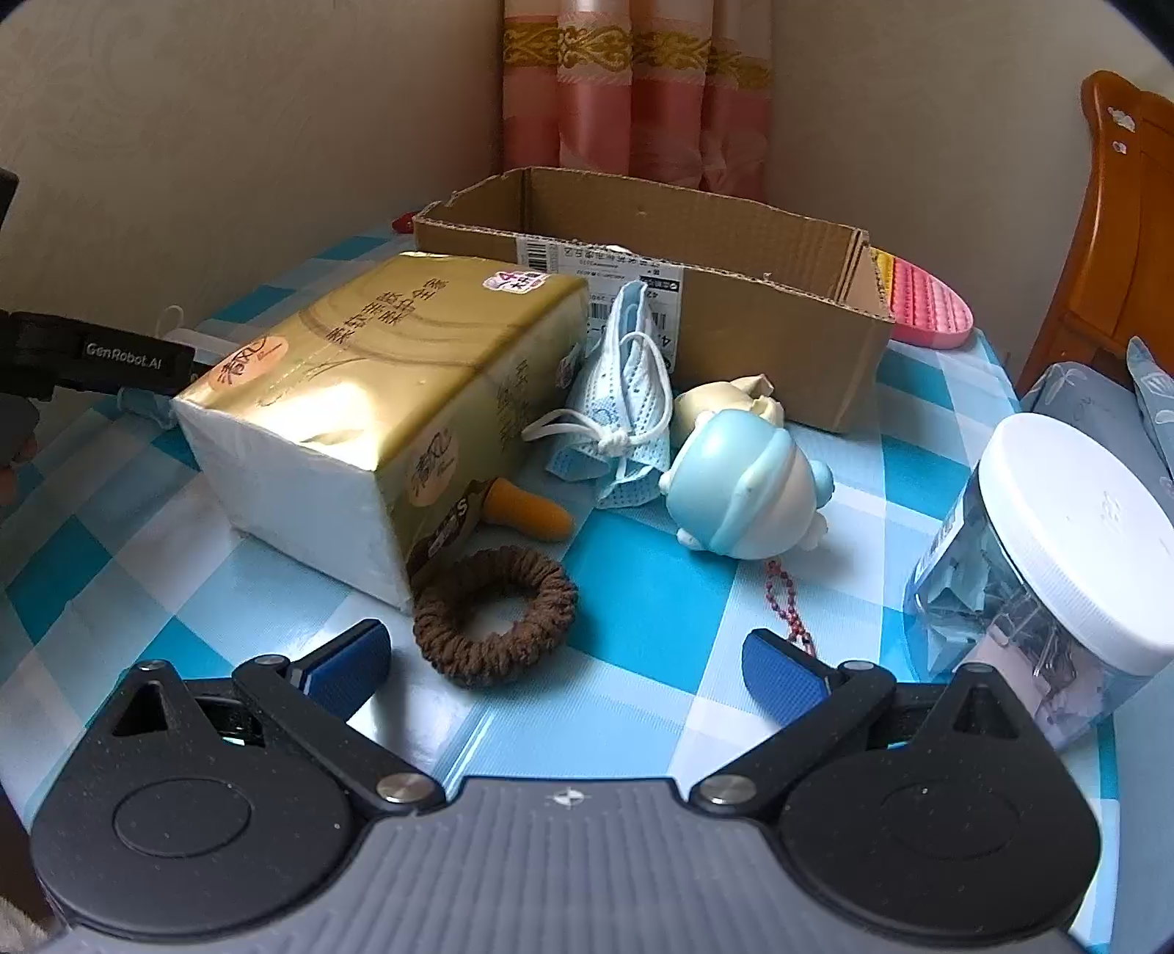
As for the cardboard box at [776, 293] and the brown scrunchie at [507, 571], the farther away is the cardboard box.
Side to side, the width of the brown scrunchie at [507, 571] is about 4.6 cm.
